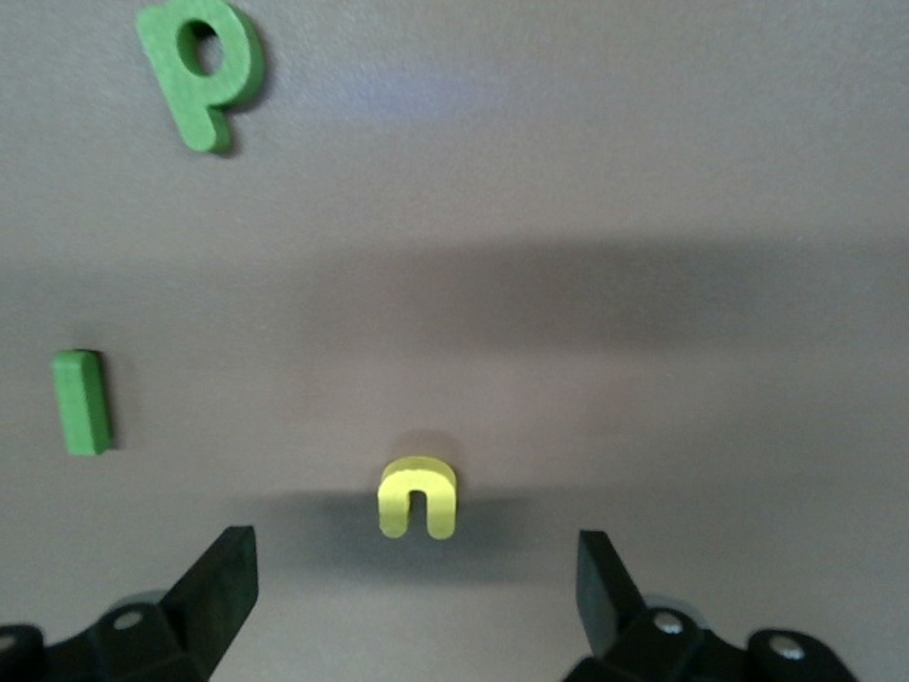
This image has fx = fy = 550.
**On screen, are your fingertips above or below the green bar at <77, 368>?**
below

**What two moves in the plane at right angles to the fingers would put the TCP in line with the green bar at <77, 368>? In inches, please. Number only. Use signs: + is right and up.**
[-3.8, 2.1]

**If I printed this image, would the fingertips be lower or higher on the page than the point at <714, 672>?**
higher

